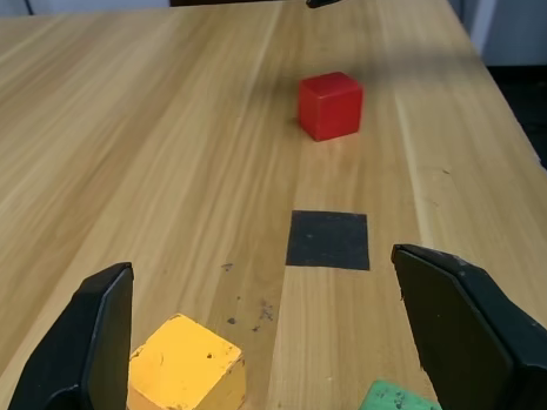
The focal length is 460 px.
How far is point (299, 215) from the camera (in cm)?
31.5
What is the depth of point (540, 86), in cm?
192.5
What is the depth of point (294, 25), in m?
0.61
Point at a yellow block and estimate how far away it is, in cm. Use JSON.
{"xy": [187, 375], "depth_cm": 18.5}
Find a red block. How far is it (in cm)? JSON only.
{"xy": [331, 99], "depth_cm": 36.5}
